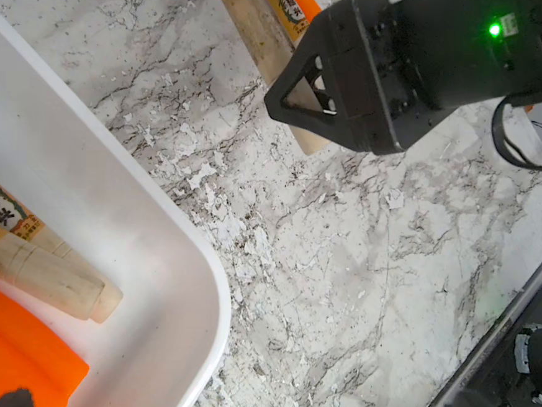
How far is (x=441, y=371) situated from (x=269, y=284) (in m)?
0.193

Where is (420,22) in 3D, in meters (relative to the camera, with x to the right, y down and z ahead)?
(0.060, -0.070, 0.173)

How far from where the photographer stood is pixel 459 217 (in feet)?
1.585

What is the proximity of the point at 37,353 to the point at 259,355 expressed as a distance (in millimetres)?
159

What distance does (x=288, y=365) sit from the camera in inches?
13.37

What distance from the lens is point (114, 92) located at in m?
0.311

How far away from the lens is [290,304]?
0.352 meters

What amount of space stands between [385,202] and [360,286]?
0.087 meters

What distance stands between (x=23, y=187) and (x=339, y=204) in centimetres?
26.8

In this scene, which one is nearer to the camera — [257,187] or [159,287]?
[159,287]

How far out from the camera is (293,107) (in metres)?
0.244

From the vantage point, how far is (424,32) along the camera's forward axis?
17.3cm

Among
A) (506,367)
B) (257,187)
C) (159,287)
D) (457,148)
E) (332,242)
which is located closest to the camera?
(159,287)

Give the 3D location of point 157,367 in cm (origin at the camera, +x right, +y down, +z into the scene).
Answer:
(-7.2, 9.5, 26.2)

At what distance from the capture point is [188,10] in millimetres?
362

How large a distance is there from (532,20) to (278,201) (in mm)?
242

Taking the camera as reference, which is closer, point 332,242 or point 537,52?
point 537,52

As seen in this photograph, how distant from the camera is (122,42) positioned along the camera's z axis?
1.058 feet

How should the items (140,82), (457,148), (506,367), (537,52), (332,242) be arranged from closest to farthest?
1. (537,52)
2. (140,82)
3. (332,242)
4. (506,367)
5. (457,148)

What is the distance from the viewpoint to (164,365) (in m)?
0.258

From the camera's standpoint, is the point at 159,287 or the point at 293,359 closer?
the point at 159,287

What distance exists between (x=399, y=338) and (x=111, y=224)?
0.896 feet

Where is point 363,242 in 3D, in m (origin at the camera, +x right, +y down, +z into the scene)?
(0.084, 0.032, 0.406)
